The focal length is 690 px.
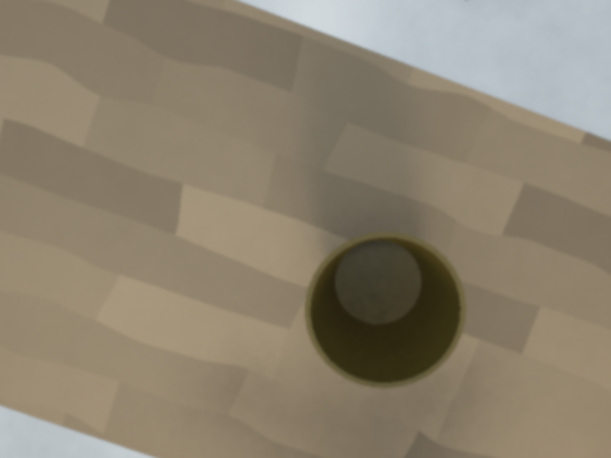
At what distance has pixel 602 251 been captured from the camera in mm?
438

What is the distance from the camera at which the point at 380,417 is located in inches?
18.15

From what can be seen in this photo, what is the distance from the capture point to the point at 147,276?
45.5cm

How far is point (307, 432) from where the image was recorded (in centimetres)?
46.5

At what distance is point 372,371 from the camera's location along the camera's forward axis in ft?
1.279

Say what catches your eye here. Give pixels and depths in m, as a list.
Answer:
- cup [385, 310]: 0.446 m

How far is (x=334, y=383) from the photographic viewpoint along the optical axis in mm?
459

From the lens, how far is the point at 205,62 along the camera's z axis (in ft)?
1.422
